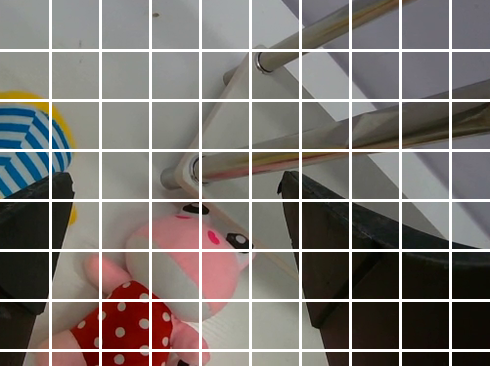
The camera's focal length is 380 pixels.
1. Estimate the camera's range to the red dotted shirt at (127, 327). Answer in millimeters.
304 millimetres
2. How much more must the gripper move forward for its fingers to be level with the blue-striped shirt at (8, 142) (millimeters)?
85 millimetres
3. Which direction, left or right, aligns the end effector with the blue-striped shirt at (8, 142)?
left
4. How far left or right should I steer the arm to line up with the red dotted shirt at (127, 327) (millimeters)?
45 millimetres left
